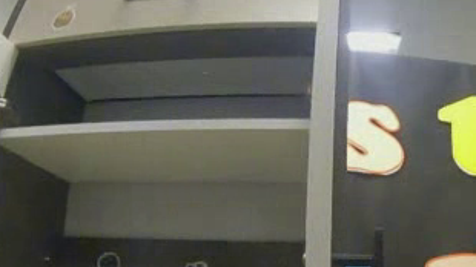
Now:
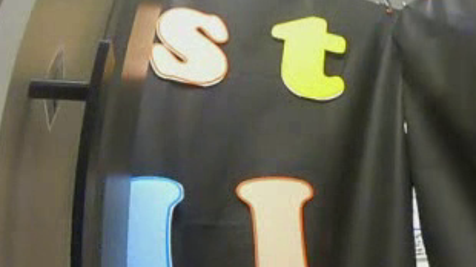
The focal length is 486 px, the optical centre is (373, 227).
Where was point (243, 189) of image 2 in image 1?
[431, 266]
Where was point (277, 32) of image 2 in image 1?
[442, 116]
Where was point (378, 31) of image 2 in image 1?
out of view
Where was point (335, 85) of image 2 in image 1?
out of view
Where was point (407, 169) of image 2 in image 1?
out of view
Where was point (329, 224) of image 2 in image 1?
out of view
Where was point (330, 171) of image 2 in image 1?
out of view
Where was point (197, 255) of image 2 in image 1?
out of view
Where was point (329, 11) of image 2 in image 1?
out of view
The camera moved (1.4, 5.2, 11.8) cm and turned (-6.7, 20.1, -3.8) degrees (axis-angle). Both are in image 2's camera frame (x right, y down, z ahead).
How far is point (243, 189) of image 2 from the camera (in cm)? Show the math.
Match in image 1: (431, 266)
Lens distortion: too large to triangulate
Depth by eye ~ 95.4 cm
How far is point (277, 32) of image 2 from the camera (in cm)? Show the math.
Match in image 1: (442, 116)
Lens distortion: too large to triangulate
Depth by eye ~ 106.0 cm
